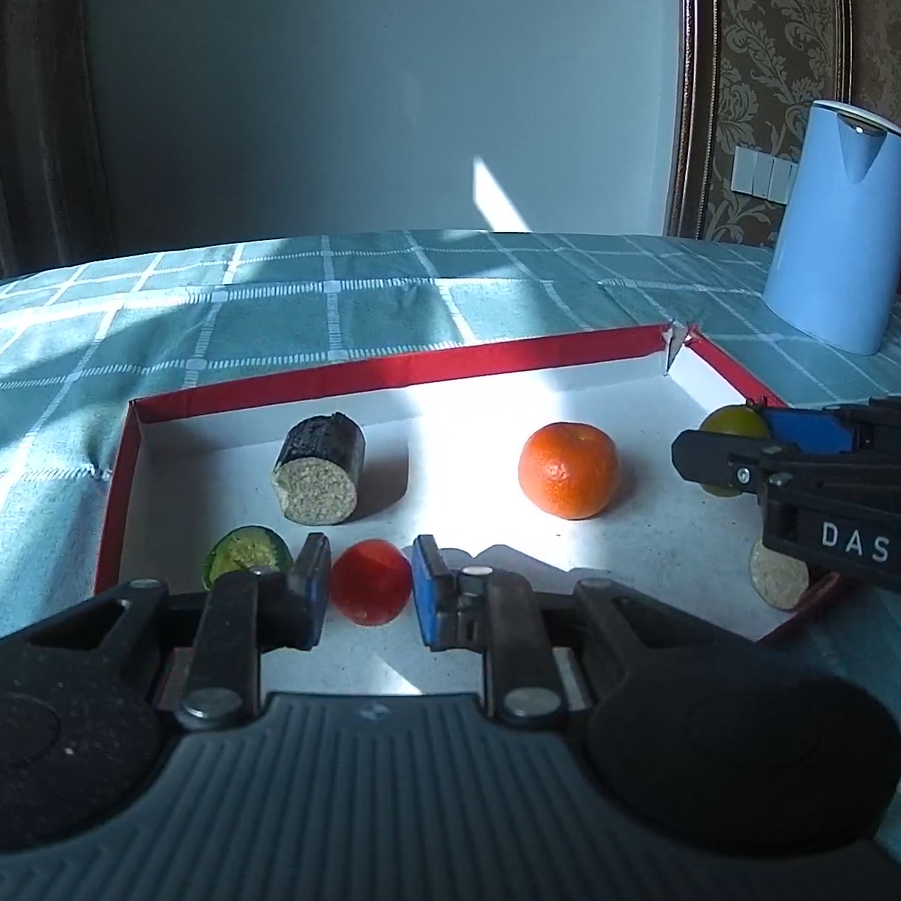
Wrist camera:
Query: Please tell me the depth of the red tomato at pixel x=370, y=575 as seen from the camera. Use cm. Round it. Write numbers in words.
Result: Fourteen centimetres
Query: Depth reading at the green chunk at pixel x=252, y=545 (cm)? Round it. Write numbers in words.
Result: Seventeen centimetres
Query: What width must the gripper clear to close on the red tomato at pixel x=370, y=575 (cm)? Round it. Write numbers in words.
Result: Two centimetres
Query: How long would a straight line from the green chunk at pixel x=252, y=545 to the red tomato at pixel x=370, y=575 be (cm)? Round it. Write numbers in words.
Result: Five centimetres
